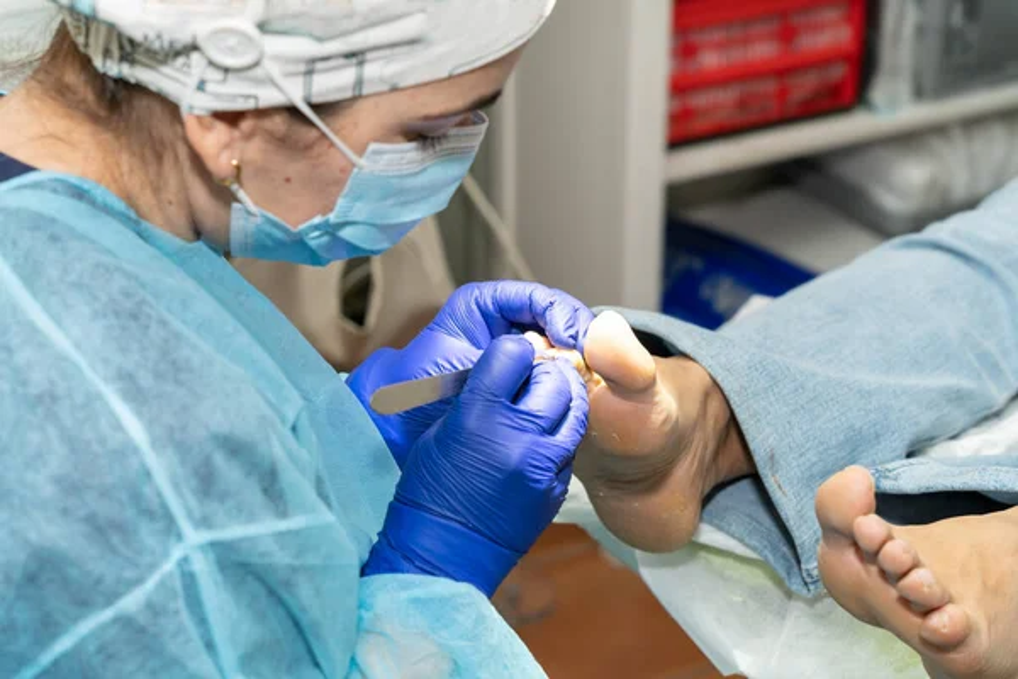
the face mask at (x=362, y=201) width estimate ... 5.7 inches
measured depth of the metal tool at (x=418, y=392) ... 42.1 inches
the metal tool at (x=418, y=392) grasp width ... 0.6 inches
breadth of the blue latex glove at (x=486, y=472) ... 3.3 inches
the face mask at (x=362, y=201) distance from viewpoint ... 39.0 inches
